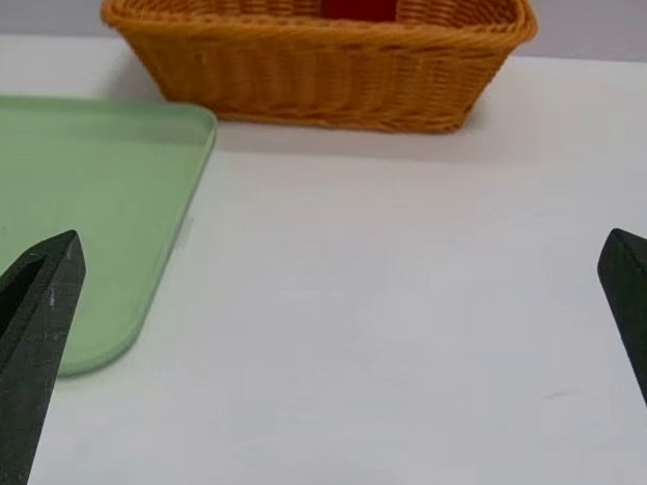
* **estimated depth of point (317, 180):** 17.8 in
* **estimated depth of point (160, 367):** 12.1 in
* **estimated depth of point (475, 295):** 14.3 in
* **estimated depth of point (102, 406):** 11.3 in
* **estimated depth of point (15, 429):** 3.5 in
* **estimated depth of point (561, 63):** 25.2 in
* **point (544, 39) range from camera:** 25.0 in
